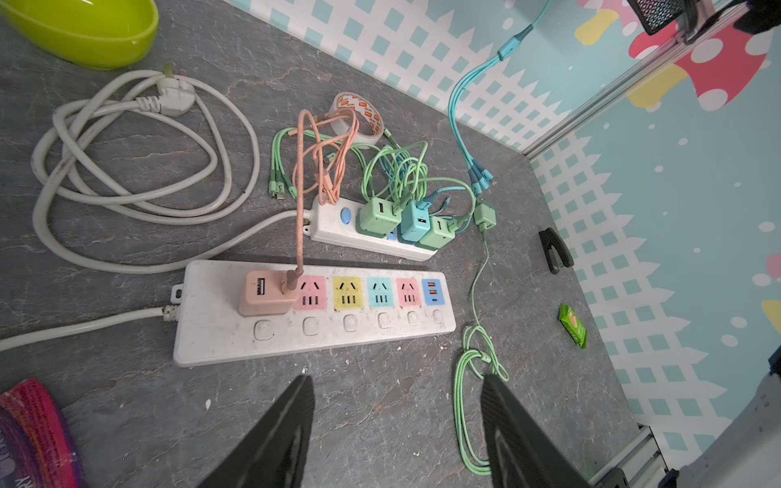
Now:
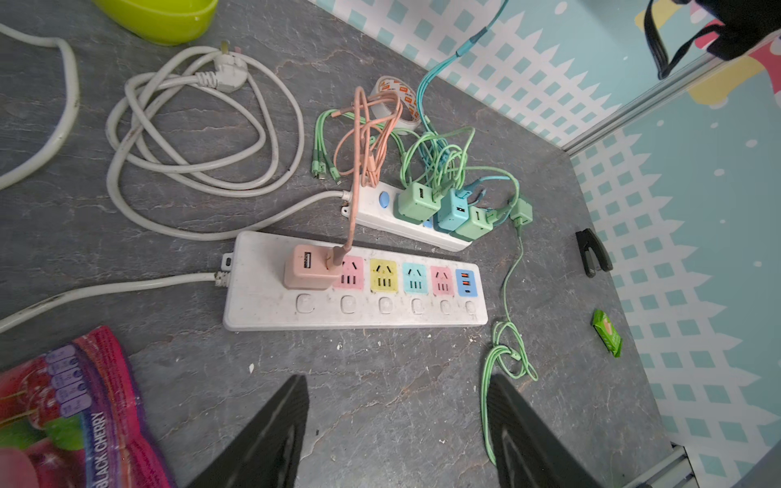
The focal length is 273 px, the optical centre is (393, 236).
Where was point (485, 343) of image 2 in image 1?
[456, 349]
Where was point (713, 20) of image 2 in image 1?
[642, 32]
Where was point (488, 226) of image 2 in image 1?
[450, 234]
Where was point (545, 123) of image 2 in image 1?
[504, 130]
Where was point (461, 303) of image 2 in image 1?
[428, 313]
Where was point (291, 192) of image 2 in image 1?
[248, 215]
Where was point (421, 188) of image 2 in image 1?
[381, 203]
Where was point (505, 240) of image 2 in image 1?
[471, 245]
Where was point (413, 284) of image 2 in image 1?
[378, 299]
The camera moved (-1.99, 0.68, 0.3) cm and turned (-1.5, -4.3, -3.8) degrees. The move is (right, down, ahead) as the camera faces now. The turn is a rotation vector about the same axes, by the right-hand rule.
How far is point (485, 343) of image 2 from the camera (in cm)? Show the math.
In image 1: (456, 349)
Lens distortion: small
Without the rotation = (456, 349) rotated by (1.5, 4.3, 3.8) degrees = (470, 347)
Disparity in x = 470 - 485 = -15 px
Pixels from centre = 470 - 393 = 77 px
Depth = (focal length * move right - pixels from centre * move ahead) / disparity = (273 * (-1.99) - 77 * 0.3) / (-15) = (-543.27 - 23.1) / (-15) = -566.37 / (-15) = 37.8 cm
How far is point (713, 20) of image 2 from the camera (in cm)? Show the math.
In image 1: (642, 32)
Lens distortion: small, but non-square pixels can throw off triangulation
Depth ~ 56.0 cm
